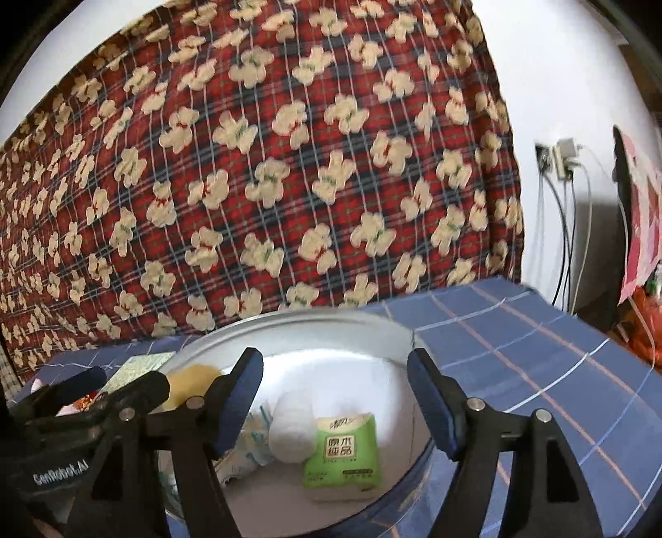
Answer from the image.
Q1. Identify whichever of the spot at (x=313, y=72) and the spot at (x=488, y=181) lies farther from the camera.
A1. the spot at (x=488, y=181)

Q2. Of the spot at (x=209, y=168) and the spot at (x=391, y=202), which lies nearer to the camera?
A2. the spot at (x=209, y=168)

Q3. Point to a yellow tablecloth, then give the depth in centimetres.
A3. This photo doesn't show any yellow tablecloth.

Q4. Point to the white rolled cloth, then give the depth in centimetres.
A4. (x=290, y=431), 15 cm

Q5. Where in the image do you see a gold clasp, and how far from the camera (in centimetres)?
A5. I can't tell, because I don't see any gold clasp.

